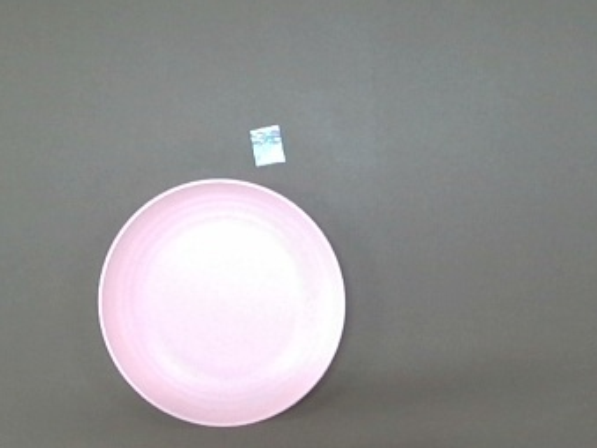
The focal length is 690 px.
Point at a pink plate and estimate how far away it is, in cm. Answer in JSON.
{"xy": [222, 302], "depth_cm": 56.5}
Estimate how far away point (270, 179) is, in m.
0.56
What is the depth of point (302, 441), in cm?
57.8
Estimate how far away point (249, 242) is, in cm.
55.6
